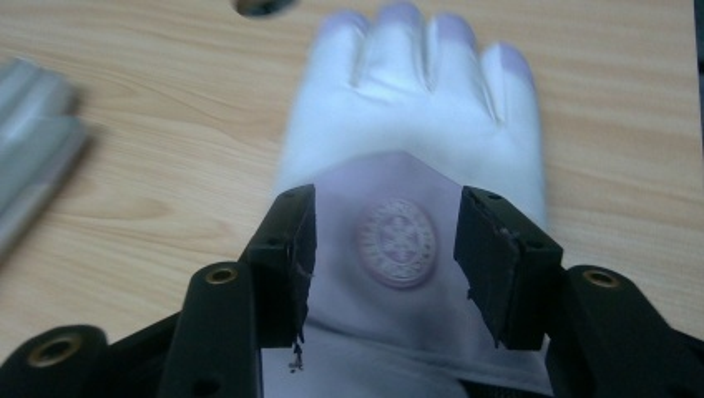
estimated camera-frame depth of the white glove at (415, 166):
12.8 cm
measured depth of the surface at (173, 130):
20.1 cm
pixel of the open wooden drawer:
no open wooden drawer in this image
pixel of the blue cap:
not in view
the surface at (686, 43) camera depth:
18.5 cm
